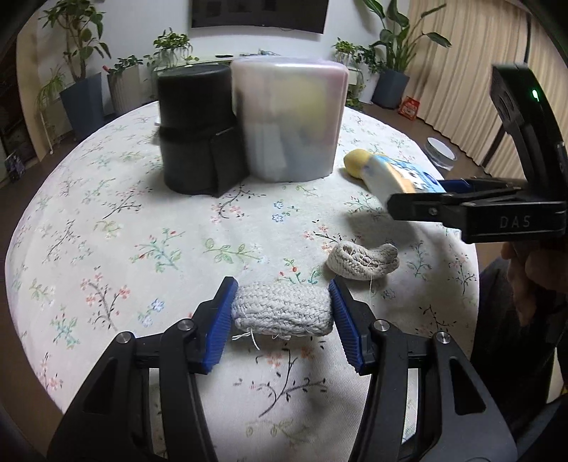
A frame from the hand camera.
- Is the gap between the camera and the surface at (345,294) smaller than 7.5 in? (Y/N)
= Y
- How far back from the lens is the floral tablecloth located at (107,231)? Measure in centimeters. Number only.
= 15.6
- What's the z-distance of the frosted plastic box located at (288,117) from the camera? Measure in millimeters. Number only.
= 174
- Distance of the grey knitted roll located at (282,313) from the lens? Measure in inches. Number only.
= 3.9
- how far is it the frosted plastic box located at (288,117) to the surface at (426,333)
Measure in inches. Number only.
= 8.3
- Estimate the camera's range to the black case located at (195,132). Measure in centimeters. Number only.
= 16.1
